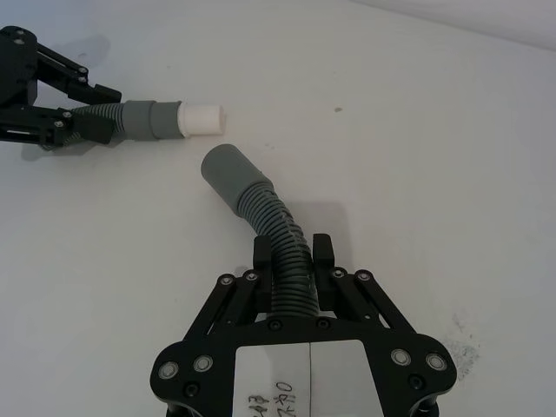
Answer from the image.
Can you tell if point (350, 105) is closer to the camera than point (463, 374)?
No.

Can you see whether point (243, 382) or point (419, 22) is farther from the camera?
point (419, 22)

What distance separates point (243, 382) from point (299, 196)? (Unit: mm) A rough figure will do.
131

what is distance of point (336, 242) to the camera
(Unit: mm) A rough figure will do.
195

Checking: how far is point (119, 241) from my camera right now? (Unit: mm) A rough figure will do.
208

